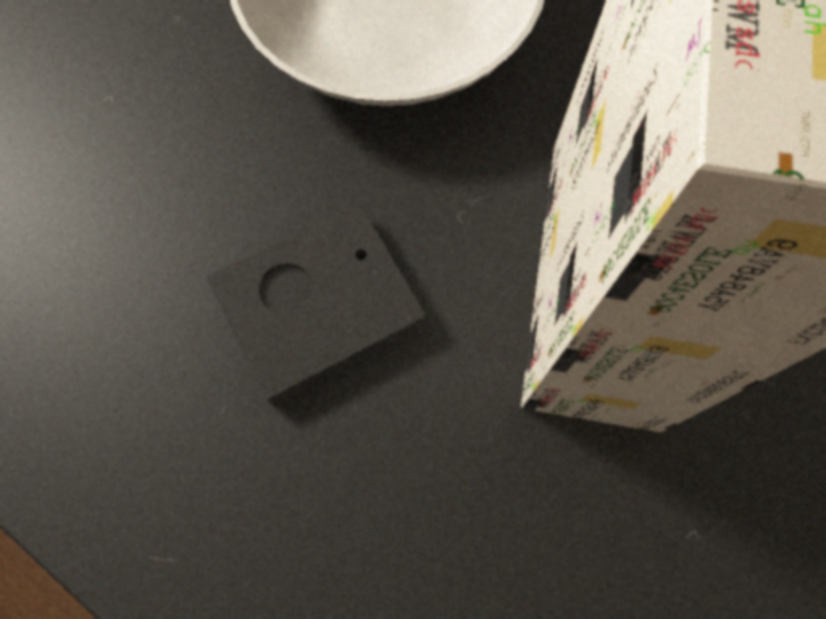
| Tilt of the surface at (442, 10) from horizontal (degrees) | 0 degrees |
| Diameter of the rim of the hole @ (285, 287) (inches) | 0.9 in |
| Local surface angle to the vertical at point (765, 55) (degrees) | 90 degrees |
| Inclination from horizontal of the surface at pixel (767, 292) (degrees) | 90 degrees |
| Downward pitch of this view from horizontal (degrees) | 71 degrees |
